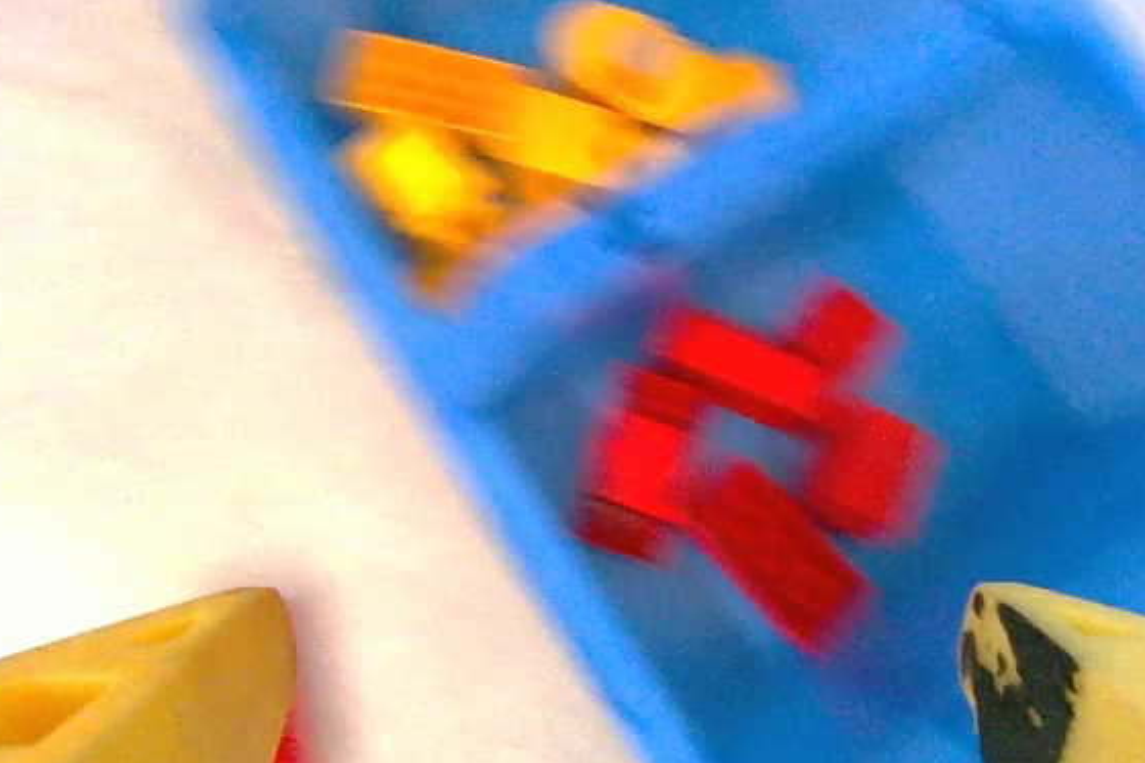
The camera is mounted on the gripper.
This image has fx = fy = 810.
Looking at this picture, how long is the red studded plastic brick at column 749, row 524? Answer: 6.3 cm
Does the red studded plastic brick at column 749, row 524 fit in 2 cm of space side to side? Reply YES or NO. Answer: NO
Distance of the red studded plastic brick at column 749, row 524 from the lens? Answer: 28.1 cm
